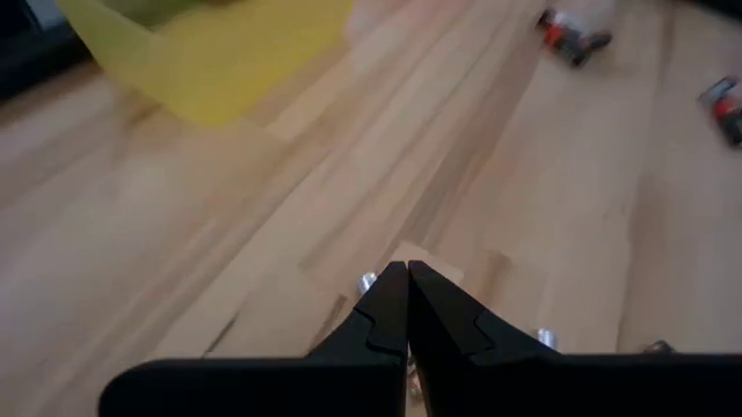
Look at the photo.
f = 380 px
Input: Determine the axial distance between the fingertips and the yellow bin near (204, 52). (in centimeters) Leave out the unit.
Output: 12.0
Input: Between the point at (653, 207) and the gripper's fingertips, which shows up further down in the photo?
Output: the gripper's fingertips
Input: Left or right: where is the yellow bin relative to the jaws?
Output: left
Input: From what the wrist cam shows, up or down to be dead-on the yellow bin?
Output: up
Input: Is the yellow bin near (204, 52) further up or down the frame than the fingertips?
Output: up
